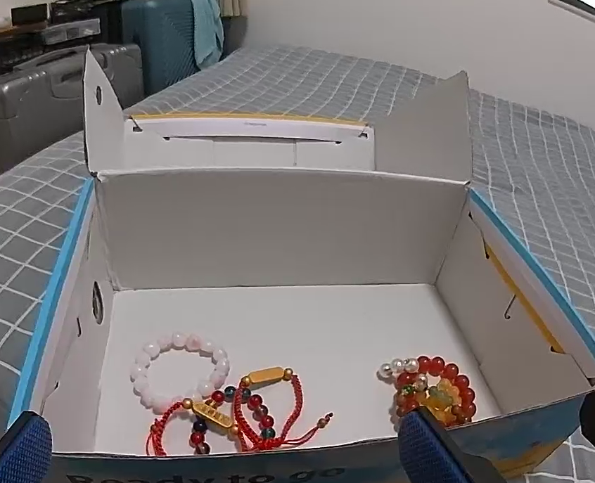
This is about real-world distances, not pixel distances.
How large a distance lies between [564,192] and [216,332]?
2.810 ft

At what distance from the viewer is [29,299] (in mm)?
342

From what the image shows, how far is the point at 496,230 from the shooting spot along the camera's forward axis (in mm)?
344

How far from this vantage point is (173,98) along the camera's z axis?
92.8cm

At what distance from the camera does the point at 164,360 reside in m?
0.315

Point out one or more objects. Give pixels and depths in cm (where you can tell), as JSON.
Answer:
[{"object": "open white cardboard box", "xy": [213, 481], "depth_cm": 16.1}, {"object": "pale pink bead bracelet", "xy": [179, 368]}]

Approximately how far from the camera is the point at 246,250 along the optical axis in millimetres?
377

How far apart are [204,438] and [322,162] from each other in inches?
16.37

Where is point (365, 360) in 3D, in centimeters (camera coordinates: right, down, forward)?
(5.8, 9.6, 34.6)

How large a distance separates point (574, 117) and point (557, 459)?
1272mm

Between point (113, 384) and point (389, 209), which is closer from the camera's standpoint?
point (113, 384)

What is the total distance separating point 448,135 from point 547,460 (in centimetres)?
32.0

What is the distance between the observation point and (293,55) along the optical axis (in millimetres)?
1266

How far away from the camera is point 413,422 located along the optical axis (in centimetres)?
10.4

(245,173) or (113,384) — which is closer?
(113,384)

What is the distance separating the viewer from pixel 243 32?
137.5 cm

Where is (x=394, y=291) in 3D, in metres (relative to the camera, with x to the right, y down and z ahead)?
(0.098, 0.048, 0.429)
